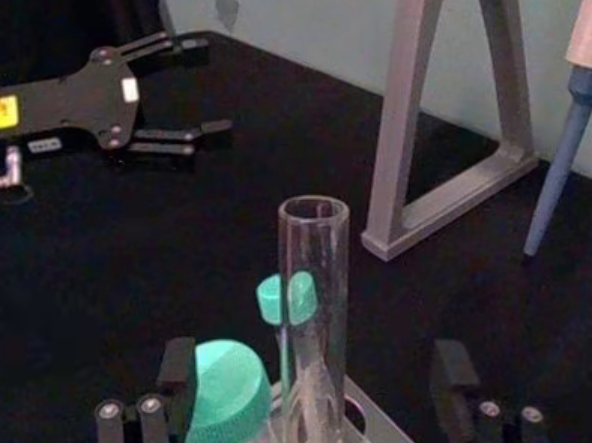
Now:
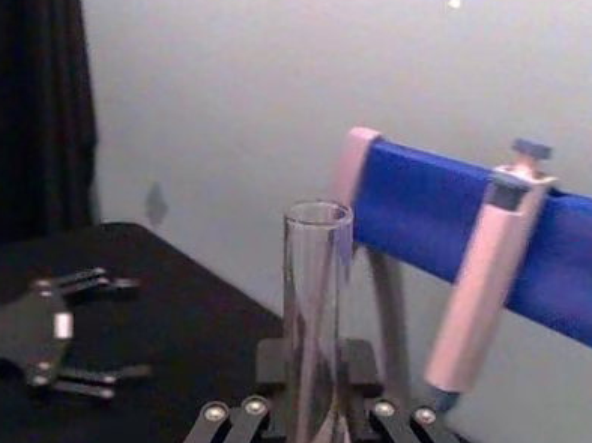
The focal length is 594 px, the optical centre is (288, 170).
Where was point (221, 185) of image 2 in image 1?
out of view
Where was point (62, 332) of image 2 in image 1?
[131, 96]
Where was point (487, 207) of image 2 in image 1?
out of view
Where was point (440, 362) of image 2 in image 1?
[589, 30]
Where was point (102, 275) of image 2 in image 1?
[166, 39]
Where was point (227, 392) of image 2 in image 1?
[325, 166]
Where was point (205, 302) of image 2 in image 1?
[290, 90]
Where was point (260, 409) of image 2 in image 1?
on the gripper
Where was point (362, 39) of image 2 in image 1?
out of view
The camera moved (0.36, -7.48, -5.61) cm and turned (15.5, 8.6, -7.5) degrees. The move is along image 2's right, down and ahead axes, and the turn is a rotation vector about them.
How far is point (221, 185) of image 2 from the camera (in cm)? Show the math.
In image 1: out of view, so can't triangulate
Depth ~ 74.1 cm
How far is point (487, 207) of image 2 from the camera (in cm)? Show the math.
In image 1: out of view, so can't triangulate
Depth ~ 29.3 cm
